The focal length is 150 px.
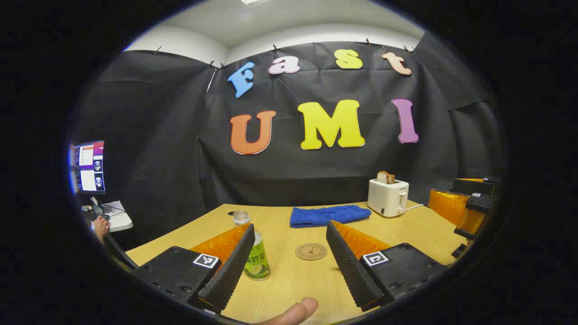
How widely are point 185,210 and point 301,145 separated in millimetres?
797

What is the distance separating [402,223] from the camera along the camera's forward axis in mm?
363

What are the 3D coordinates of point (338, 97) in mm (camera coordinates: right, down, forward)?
(270, -411, 668)

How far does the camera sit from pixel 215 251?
0.081m

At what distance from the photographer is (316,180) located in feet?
2.250

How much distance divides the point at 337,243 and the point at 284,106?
778 mm

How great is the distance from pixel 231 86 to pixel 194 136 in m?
0.476

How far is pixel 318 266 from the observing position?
250 millimetres

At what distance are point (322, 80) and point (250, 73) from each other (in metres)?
0.520

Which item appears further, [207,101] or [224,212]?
[207,101]

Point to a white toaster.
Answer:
(388, 197)

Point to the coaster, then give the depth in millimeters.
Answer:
(311, 251), 315 millimeters

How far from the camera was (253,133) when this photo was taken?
2.513 feet

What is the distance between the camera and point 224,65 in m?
0.879

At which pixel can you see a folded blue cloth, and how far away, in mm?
(328,215), 520 mm

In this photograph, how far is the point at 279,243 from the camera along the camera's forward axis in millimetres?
373

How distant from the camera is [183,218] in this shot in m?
0.620

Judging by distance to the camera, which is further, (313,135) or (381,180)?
(313,135)

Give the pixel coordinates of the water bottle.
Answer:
(255, 253)

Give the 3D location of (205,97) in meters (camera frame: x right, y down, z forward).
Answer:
(-0.627, -0.567, 0.831)

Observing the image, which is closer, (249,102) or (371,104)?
(371,104)

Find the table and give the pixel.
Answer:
(406, 230)
